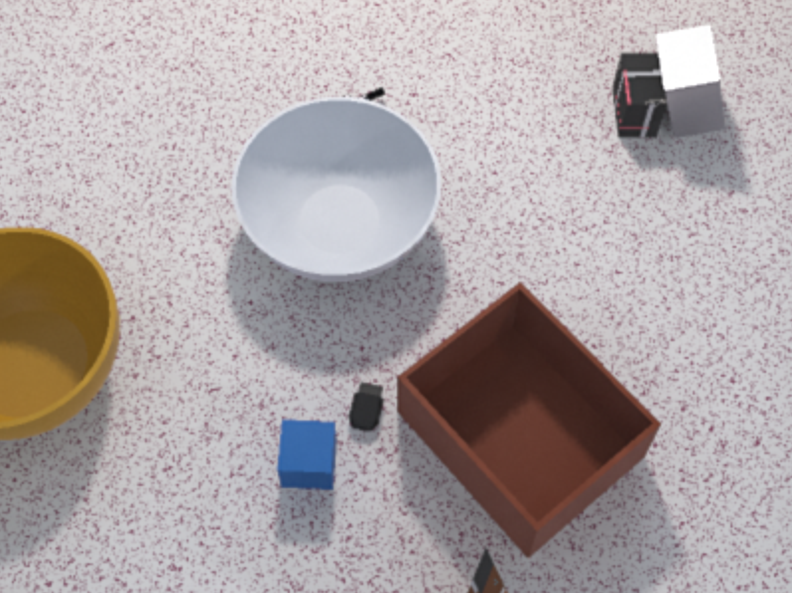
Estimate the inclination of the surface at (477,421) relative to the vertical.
About 90 degrees.
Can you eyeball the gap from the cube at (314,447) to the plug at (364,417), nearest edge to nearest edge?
About 1.3 centimetres.
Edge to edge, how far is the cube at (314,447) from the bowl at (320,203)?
About 10.5 centimetres.
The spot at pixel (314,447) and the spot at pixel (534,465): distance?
About 15.7 centimetres.
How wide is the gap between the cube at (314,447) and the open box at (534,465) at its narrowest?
About 4.8 centimetres.
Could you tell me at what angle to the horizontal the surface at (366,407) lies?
About 1 degree.
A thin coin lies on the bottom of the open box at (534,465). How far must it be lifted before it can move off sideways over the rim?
About 6.2 centimetres.
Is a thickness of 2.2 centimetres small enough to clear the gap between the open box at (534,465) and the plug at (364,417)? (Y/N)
N.
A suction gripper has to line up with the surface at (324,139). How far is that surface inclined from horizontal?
About 54 degrees.
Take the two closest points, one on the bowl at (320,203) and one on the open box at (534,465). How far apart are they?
About 7.3 centimetres.
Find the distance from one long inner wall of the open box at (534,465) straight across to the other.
About 10.5 centimetres.
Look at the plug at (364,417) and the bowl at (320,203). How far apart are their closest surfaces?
About 7.4 centimetres.
